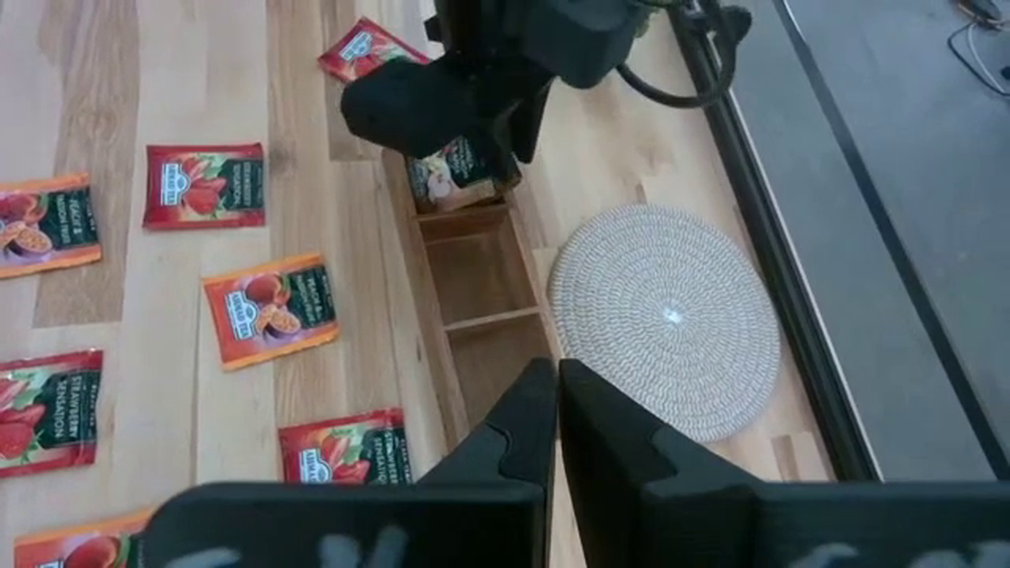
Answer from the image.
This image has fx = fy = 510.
1. To retreat from the woven disc, should a gripper at the image's centre head left or right in the picture?
Left
2. Does a leftward nudge carry the woven disc toward the centre or away from the centre of the image?
Toward the centre
